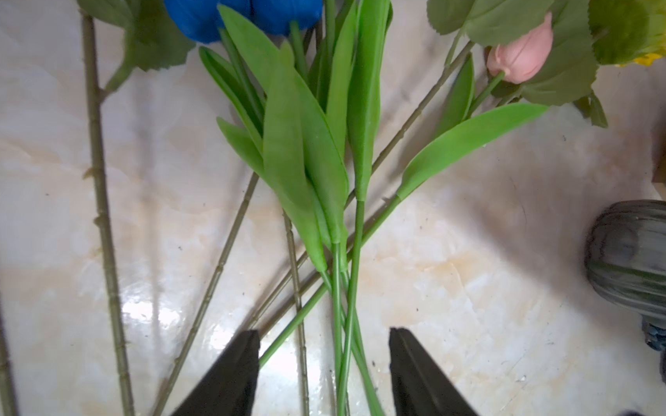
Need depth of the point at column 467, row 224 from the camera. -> It's roughly 222 mm from the lens.
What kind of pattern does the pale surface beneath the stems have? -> Marble-like veining
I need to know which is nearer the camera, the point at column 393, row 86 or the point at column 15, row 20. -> The point at column 15, row 20, it seems.
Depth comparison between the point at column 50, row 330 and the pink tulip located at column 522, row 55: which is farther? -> The pink tulip located at column 522, row 55 lies farther out.
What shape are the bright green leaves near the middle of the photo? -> Long and pointed
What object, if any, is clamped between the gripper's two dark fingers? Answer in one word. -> Nothing
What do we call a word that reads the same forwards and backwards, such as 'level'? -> A word that reads the same in both directions is called a palindrome.
